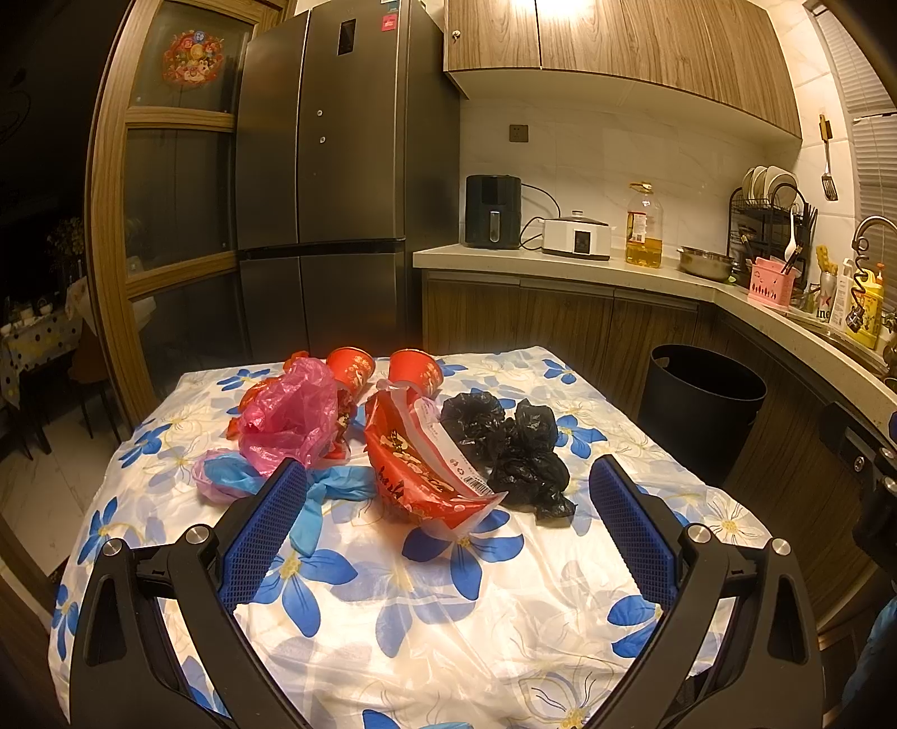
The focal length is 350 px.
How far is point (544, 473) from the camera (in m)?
0.304
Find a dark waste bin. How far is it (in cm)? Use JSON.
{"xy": [702, 401], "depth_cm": 38.0}
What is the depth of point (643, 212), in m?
1.081
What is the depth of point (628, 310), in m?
0.951
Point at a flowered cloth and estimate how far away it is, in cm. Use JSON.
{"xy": [518, 623], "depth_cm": 20.1}
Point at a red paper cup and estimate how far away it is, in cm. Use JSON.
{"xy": [415, 368], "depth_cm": 47.1}
